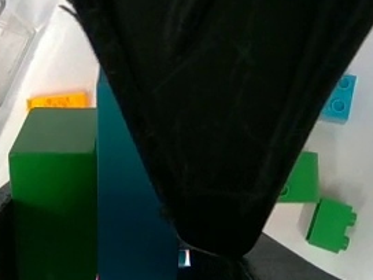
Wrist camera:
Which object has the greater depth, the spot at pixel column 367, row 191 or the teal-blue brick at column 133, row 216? It would be the spot at pixel column 367, row 191.
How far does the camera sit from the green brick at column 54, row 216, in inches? Its depth is about 5 in.
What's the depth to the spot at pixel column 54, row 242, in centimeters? The spot at pixel column 54, row 242 sits about 12 cm away.
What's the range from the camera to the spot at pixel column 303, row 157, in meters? Maybe 0.34 m.
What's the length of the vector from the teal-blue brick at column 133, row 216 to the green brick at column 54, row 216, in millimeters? Roughly 18 mm.
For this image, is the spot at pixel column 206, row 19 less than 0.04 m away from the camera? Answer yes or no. no
